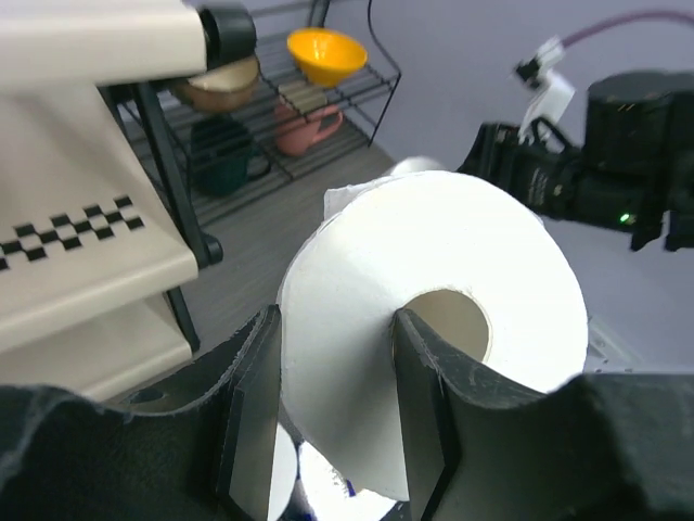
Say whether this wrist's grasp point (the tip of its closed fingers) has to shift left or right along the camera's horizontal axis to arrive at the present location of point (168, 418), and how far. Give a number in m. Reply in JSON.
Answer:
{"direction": "left", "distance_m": 0.017}

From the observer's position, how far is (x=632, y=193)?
316 millimetres

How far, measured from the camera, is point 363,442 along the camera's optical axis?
0.466 ft

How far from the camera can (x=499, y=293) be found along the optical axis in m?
0.14

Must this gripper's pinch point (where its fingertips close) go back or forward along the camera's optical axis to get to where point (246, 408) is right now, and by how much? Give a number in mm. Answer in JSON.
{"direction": "back", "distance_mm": 66}

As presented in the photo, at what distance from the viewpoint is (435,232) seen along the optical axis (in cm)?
14.0

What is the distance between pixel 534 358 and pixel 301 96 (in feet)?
2.09

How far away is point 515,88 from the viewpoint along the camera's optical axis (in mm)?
683

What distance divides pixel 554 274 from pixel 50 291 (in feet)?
1.07

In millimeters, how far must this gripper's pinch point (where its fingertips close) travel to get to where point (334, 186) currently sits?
646

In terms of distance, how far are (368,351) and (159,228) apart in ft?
0.92

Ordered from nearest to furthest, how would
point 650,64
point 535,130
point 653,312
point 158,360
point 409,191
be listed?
1. point 409,191
2. point 535,130
3. point 158,360
4. point 650,64
5. point 653,312

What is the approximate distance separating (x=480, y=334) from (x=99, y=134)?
0.40m

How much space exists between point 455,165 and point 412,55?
0.22 m

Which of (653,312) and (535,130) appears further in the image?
(653,312)

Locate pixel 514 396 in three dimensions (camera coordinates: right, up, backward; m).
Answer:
(0.027, -0.022, -0.069)

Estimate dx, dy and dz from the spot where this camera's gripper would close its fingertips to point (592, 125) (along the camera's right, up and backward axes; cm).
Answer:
(18.1, 11.8, -15.7)

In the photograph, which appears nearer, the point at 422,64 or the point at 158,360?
the point at 158,360

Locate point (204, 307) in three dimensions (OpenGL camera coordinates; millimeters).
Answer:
(-194, -61, -575)

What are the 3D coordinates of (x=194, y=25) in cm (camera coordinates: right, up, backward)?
(-6.9, 10.6, -18.8)

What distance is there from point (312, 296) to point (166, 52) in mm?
134

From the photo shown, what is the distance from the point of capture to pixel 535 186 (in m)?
0.36

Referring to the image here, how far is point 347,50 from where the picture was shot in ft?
2.27

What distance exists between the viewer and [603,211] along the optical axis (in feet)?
1.09

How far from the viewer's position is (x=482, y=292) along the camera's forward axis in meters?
0.14

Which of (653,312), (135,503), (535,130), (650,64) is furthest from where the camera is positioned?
(653,312)
